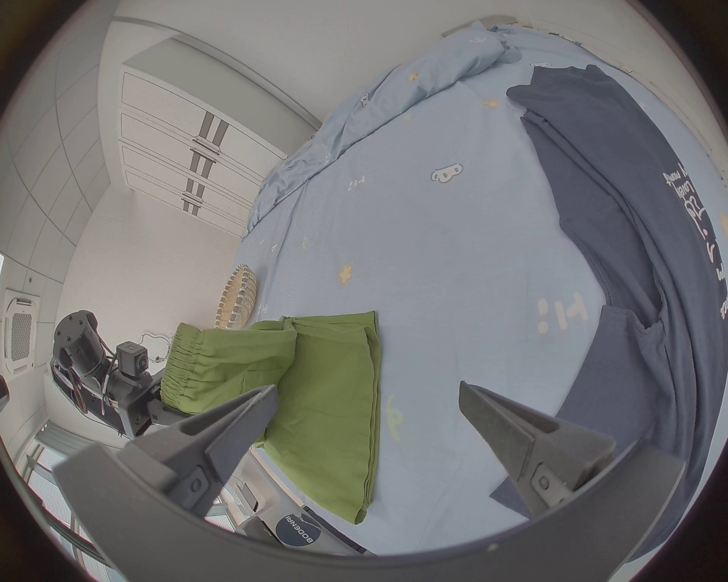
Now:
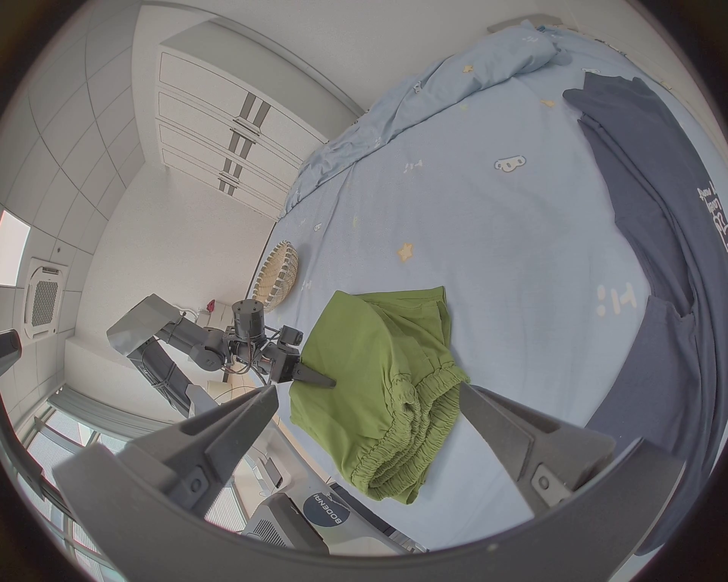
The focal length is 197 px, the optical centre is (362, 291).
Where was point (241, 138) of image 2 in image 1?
[202, 157]
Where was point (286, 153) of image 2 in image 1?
[246, 171]
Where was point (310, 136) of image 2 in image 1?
[269, 153]
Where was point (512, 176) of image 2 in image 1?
[447, 186]
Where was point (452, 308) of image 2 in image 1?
[384, 332]
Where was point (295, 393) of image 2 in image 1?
hidden
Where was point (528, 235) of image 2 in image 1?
[460, 249]
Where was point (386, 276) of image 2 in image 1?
[329, 299]
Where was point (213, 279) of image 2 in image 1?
[183, 302]
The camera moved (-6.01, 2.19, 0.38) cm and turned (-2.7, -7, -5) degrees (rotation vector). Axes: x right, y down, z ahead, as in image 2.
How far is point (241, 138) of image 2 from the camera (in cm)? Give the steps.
Same point in image 1: (202, 157)
Lens distortion: too large to triangulate
Estimated depth ~ 116.7 cm
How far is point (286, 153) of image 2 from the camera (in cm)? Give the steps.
Same point in image 1: (246, 171)
Lens distortion: too large to triangulate
Estimated depth ~ 131.5 cm
